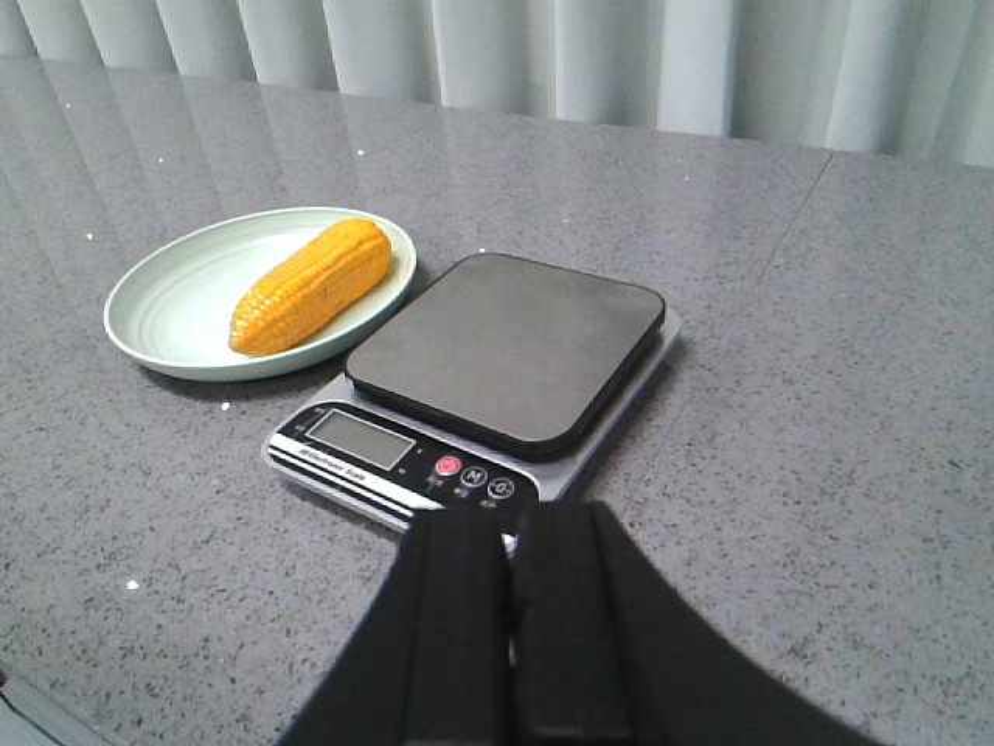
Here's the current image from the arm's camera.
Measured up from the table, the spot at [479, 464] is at 2.2 cm.
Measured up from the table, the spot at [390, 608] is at 19.8 cm.
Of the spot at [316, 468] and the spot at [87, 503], the spot at [87, 503] is lower.
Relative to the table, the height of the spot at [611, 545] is 19.2 cm.
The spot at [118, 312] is 2.3 cm above the table.
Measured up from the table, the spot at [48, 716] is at 0.0 cm.
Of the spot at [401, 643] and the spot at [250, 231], the spot at [401, 643] is higher.
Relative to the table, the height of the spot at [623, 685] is 19.9 cm.
